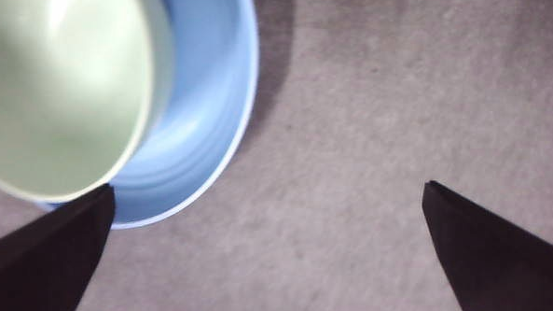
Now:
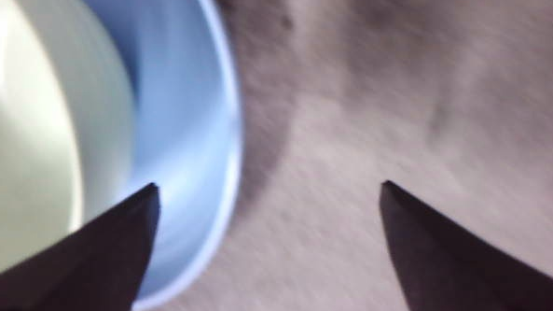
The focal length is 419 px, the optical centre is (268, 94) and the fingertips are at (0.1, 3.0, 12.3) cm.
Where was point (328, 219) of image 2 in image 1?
[322, 123]
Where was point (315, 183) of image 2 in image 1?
[311, 95]
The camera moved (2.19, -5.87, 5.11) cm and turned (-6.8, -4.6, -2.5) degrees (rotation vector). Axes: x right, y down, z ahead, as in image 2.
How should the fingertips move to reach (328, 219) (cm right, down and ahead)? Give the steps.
Same point in image 1: (322, 123)
Lens distortion: small
With the camera's turn undone = (322, 123) rotated by (6.8, 4.6, 2.5) degrees = (356, 76)
Parallax in y = 76 - 219 = -143 px
Pixels from centre = 76 - 94 = -18 px
Depth = (focal length · move down - pixels from centre · move ahead) / parallax = (419 · (-5.87) - (-18) · 5.11) / (-143) = (-2459.53 - (-91.98)) / (-143) = -2367.55 / (-143) = 16.6 cm
Right of the camera = (x - centre x) · depth / focal length = (328 - 268) · 16.6 / 419 = 2.4 cm
Down from the camera = (y - centre y) · depth / focal length = (219 - 94) · 16.6 / 419 = 5.0 cm
From the fingertips = (right, down, depth) - fingertips = (2.4, 5.0, 16.6) - (0.1, 3.0, 12.3) = (2.3, 2.0, 4.3) cm
Between the fingers? no
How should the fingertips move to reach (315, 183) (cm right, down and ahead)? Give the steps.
Same point in image 1: (311, 95)
Lens distortion: small
With the camera's turn undone = (311, 95) rotated by (6.8, 4.6, 2.5) degrees = (347, 47)
Parallax in y = 47 - 183 = -136 px
Pixels from centre = 47 - 94 = -47 px
Depth = (focal length · move down - pixels from centre · move ahead) / parallax = (419 · (-5.87) - (-47) · 5.11) / (-136) = (-2459.53 - (-240.17)) / (-136) = -2219.36 / (-136) = 16.3 cm
Right of the camera = (x - centre x) · depth / focal length = (315 - 268) · 16.3 / 419 = 1.8 cm
Down from the camera = (y - centre y) · depth / focal length = (183 - 94) · 16.3 / 419 = 3.5 cm
From the fingertips = (right, down, depth) - fingertips = (1.8, 3.5, 16.3) - (0.1, 3.0, 12.3) = (1.7, 0.5, 4.0) cm
Between the fingers? no
